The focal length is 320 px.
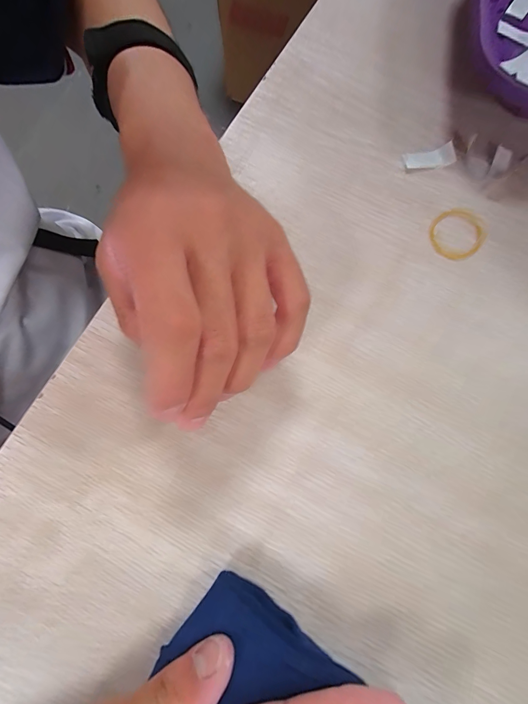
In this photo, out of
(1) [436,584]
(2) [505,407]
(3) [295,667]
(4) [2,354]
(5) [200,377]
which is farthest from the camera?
(4) [2,354]

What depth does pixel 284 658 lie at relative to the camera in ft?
0.47

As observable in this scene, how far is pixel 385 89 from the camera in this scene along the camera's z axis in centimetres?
23.2

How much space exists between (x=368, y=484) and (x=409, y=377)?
64 mm

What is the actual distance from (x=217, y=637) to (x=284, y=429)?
98 millimetres

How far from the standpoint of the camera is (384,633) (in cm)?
16.1

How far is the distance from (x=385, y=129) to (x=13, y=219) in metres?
0.30

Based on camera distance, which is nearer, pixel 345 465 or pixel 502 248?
pixel 345 465

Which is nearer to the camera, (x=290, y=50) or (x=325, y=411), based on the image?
(x=325, y=411)

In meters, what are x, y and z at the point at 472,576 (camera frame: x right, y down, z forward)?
(0.107, 0.115, 0.166)

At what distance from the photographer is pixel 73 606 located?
0.16 m

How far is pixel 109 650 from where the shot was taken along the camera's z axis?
15.8 cm

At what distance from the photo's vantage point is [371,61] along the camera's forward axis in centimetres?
23.3

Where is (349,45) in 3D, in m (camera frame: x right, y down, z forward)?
(0.060, -0.216, 0.228)

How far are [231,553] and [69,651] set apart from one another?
0.09 metres

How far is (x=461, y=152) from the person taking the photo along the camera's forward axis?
0.712 ft

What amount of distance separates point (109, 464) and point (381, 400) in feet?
0.51

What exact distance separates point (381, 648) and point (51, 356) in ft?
1.08

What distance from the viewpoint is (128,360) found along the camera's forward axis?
188 mm

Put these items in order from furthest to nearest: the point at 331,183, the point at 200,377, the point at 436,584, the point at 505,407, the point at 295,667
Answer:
1. the point at 331,183
2. the point at 505,407
3. the point at 436,584
4. the point at 295,667
5. the point at 200,377

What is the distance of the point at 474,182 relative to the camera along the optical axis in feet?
0.71

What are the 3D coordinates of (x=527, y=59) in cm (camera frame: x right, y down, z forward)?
(19.8, -22.0, 24.3)
